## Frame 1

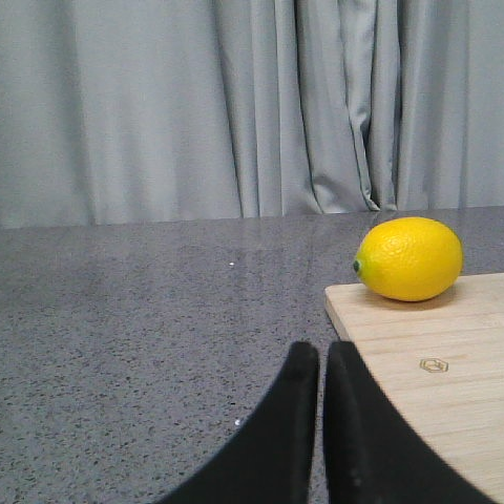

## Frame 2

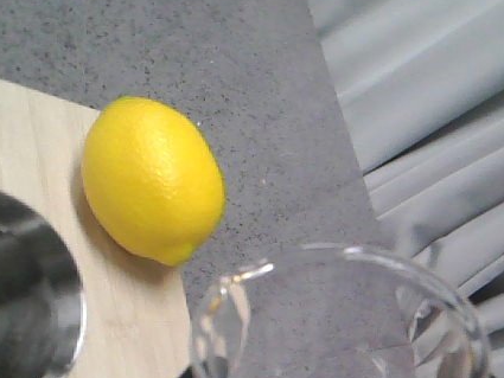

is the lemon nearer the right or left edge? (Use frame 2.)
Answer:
Left
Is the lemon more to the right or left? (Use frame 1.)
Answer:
Right
